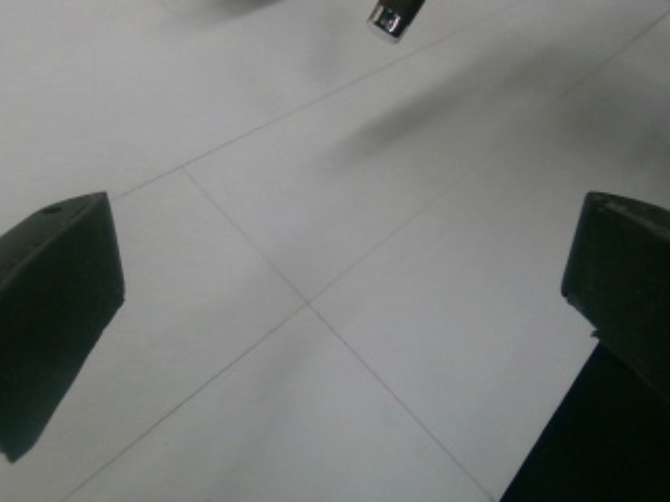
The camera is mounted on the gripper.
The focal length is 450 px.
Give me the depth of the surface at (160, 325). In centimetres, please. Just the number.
17.6
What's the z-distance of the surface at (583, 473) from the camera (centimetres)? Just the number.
19.4
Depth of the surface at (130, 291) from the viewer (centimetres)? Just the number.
18.0
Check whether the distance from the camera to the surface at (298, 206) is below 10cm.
no
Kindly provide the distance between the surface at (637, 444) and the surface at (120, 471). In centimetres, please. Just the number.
21.6
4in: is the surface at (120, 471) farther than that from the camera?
yes
